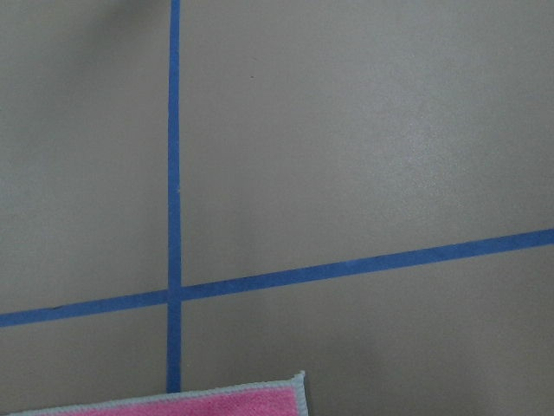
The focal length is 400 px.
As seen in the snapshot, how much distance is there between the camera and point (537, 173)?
27.4 centimetres

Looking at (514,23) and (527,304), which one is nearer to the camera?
(527,304)

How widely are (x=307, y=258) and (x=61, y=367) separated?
0.188m

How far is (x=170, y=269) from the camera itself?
0.294 meters

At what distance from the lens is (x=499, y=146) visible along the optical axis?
0.940 ft

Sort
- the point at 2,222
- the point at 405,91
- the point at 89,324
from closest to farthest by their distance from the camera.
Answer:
the point at 89,324, the point at 405,91, the point at 2,222

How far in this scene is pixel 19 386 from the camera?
27.8 cm

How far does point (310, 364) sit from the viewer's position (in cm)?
25.1

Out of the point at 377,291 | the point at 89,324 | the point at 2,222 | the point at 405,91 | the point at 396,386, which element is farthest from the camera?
the point at 2,222

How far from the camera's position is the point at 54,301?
0.301 metres

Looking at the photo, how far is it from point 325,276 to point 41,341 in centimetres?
21.1

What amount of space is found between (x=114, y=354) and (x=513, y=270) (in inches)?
10.61

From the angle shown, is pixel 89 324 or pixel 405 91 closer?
pixel 89 324

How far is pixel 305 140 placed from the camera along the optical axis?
0.319 metres

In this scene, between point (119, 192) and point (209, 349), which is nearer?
point (209, 349)

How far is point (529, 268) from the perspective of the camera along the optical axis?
0.250m

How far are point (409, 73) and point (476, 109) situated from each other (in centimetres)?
6.1

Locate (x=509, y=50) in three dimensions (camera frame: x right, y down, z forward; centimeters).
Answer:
(18.6, -12.4, 31.8)

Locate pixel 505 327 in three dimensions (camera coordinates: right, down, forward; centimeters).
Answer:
(13.7, 7.2, 23.9)

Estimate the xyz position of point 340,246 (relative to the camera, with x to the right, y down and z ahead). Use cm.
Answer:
(4.4, 2.8, 27.8)

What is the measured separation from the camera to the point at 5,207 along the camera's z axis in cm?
34.8

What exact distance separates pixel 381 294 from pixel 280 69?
0.211m

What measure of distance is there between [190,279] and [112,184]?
0.115 m
